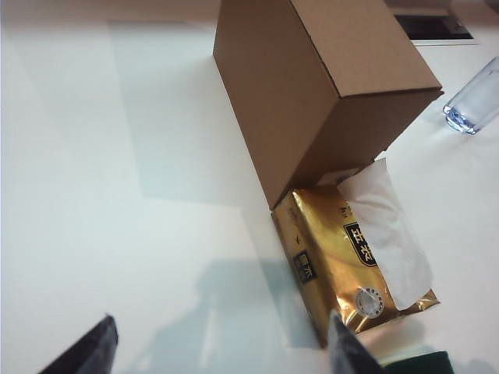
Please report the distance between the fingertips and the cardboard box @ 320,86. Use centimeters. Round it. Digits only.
20

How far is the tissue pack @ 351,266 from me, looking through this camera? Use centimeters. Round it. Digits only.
30

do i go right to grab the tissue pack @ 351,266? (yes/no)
yes

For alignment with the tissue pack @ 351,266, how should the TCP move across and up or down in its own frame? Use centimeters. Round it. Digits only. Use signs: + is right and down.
9, 12

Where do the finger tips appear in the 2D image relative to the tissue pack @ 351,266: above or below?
below

